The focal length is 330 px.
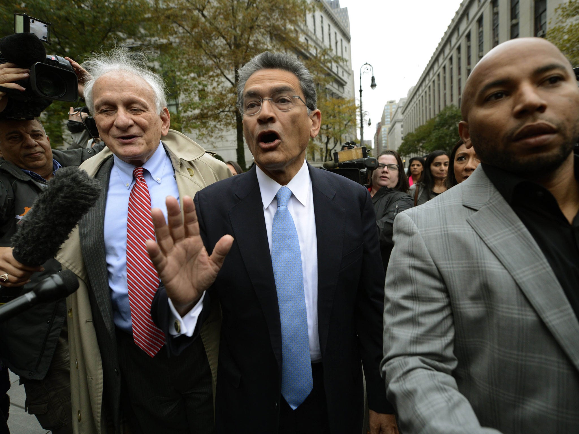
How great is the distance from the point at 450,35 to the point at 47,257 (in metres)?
60.2

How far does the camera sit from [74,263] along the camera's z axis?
6.01 ft

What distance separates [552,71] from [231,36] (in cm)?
1599

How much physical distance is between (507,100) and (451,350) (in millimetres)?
868

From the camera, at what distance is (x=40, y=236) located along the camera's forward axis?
126cm

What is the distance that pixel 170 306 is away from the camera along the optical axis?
1.47m

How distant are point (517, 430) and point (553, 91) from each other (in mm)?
1085

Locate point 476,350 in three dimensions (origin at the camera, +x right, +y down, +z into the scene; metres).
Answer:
(0.63, 0.45, 1.11)

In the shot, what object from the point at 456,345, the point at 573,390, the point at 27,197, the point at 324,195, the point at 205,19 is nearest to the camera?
the point at 573,390

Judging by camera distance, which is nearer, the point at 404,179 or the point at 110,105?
the point at 110,105

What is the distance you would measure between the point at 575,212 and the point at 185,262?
4.93 ft

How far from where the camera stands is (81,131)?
3537 mm

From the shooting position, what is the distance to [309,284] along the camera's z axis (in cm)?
167

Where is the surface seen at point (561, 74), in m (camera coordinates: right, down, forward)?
(0.90, -0.47, 1.10)

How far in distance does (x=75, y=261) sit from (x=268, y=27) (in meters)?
16.2

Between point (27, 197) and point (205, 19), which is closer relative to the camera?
point (27, 197)

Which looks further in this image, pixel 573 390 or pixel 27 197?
pixel 27 197

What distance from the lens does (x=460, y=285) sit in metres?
1.11

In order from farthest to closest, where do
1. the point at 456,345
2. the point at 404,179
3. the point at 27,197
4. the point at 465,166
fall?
the point at 404,179
the point at 465,166
the point at 27,197
the point at 456,345

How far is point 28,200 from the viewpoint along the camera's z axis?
2168 millimetres

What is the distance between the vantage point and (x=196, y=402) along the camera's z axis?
193cm

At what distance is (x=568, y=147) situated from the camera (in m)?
1.09

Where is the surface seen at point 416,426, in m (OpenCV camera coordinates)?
(0.36, 0.60, 0.96)
